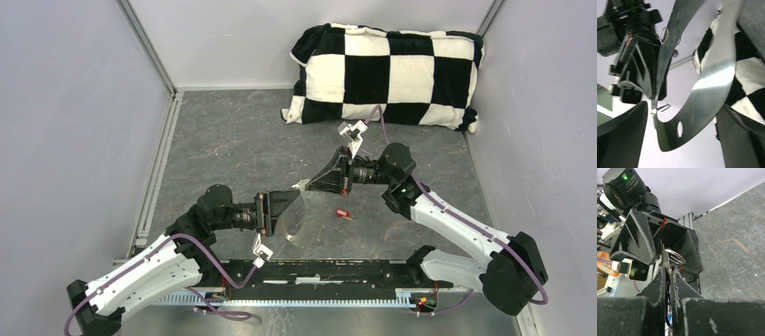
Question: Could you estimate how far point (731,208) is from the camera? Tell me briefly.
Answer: Maybe 0.619 metres.

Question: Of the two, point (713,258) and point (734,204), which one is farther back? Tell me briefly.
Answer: Point (734,204), by depth.

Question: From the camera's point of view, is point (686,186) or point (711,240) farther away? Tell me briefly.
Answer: Point (686,186) is further away.

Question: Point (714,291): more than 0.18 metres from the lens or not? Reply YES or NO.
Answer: YES

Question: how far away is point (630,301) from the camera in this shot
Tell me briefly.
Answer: It's roughly 0.032 metres from the lens.

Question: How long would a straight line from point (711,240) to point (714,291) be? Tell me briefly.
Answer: Around 0.204 metres.

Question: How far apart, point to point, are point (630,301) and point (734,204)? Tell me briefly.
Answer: Roughly 0.663 metres in a straight line.

